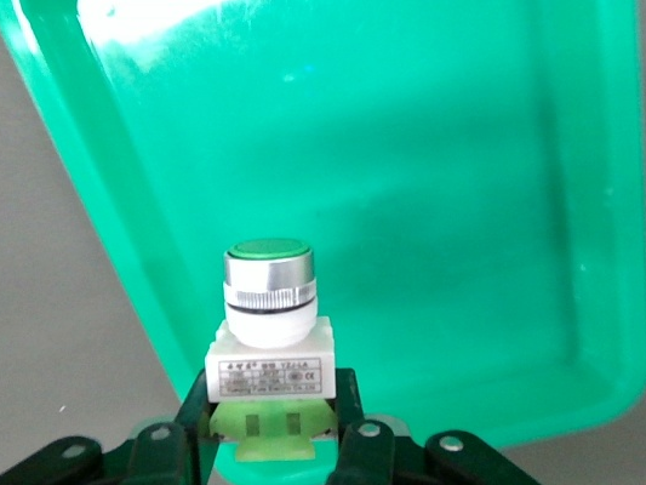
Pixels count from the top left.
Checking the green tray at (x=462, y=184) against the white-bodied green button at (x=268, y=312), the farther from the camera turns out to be the green tray.
